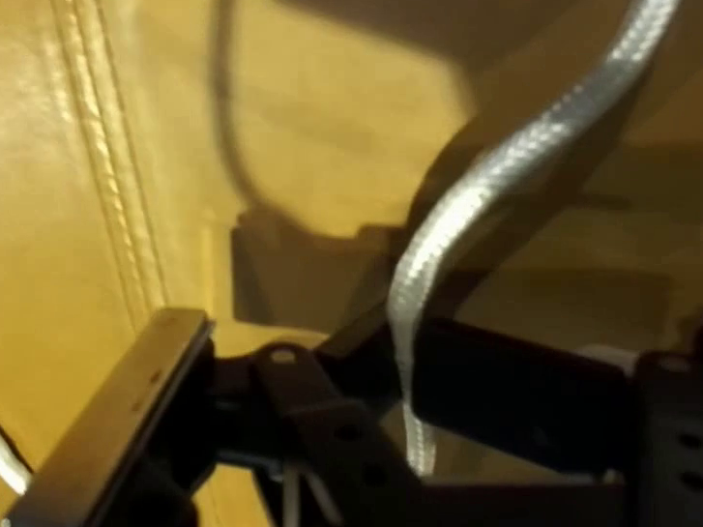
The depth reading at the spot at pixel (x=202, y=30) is 16 cm.
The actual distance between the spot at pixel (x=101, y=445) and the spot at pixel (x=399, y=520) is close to 4 cm.
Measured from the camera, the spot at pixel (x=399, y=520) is 8 cm away.
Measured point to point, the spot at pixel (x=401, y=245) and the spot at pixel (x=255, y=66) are 5 cm apart.
